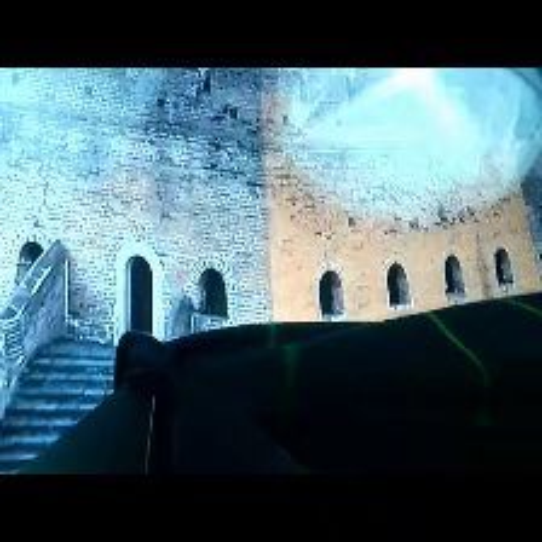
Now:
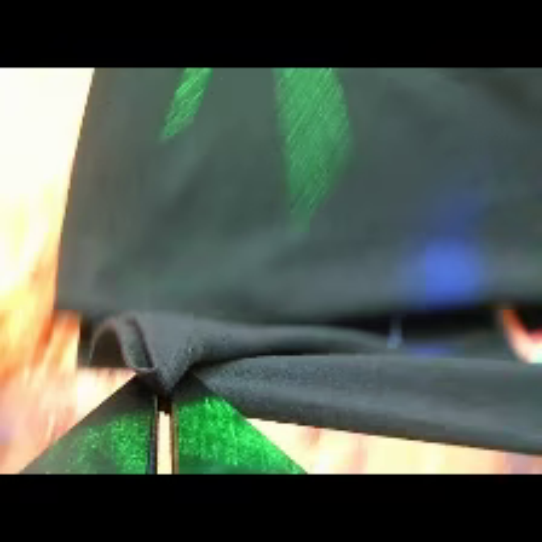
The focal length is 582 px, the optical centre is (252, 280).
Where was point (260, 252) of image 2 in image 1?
out of view
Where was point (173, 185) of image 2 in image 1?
out of view
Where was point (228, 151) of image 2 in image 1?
out of view
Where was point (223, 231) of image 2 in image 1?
out of view
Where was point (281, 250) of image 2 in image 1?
out of view
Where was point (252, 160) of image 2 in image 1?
out of view
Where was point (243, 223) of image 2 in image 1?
out of view
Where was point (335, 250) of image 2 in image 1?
out of view
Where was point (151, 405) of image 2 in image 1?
on the gripper
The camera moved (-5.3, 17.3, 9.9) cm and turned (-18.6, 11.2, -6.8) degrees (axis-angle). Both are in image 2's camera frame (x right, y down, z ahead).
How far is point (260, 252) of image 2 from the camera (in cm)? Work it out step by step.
In image 1: out of view, so can't triangulate
Estimated depth: about 26.1 cm
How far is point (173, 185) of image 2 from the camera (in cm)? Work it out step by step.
In image 1: out of view, so can't triangulate
Estimated depth: about 25.2 cm
